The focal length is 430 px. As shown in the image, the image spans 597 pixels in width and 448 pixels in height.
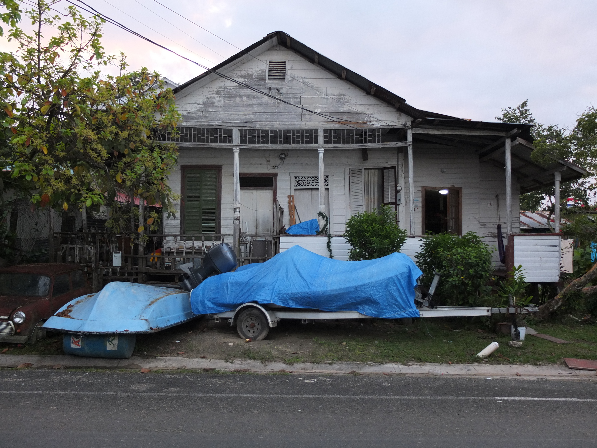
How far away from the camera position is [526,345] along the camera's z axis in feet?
26.6

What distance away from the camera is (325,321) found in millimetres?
9398

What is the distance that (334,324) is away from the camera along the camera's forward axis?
9289mm

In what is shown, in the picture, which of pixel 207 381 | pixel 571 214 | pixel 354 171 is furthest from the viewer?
pixel 354 171

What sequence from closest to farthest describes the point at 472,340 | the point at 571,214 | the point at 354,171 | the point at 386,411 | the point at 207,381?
the point at 386,411 < the point at 207,381 < the point at 472,340 < the point at 571,214 < the point at 354,171

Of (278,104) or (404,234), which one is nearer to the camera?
(404,234)

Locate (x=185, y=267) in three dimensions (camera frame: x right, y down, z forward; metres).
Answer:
(-2.49, 0.96, 9.55)

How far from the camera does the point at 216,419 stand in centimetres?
469

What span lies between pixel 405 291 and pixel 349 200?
20.0 ft

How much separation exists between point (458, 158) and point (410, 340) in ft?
24.0

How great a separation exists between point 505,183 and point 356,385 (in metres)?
9.99

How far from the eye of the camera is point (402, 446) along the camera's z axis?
160 inches

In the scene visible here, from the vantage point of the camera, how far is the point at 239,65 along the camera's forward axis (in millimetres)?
12359

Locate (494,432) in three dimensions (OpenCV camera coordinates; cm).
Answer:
(199, 212, 442)

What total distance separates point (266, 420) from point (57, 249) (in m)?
9.37

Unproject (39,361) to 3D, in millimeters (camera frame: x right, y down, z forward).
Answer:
(-4324, 2293, 7250)

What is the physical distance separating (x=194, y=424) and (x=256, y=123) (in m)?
8.90

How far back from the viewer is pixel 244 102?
476 inches

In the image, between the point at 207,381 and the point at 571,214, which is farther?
the point at 571,214

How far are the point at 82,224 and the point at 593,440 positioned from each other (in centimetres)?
1339

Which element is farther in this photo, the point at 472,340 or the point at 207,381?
the point at 472,340

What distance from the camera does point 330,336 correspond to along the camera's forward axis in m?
8.46

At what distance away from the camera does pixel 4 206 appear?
38.3ft
